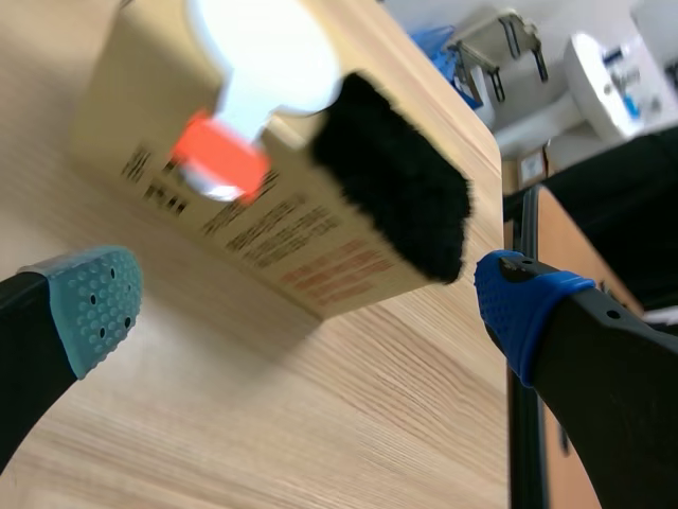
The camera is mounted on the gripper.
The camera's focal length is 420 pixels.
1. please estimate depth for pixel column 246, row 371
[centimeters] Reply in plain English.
Seen from the camera, pixel column 246, row 371 lies at a depth of 23.0 centimeters.
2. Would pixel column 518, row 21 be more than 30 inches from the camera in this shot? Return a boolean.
True
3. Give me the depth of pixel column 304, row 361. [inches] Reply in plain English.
Pixel column 304, row 361 lies at roughly 10.2 inches from the camera.
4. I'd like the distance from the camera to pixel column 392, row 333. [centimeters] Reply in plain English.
The camera sees pixel column 392, row 333 at a depth of 31.8 centimeters.
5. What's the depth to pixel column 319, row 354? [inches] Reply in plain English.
From the lens, pixel column 319, row 354 is about 10.5 inches away.
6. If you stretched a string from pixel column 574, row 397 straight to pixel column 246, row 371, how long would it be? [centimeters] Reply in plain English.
Pixel column 246, row 371 lies at a distance from pixel column 574, row 397 of about 18.4 centimeters.
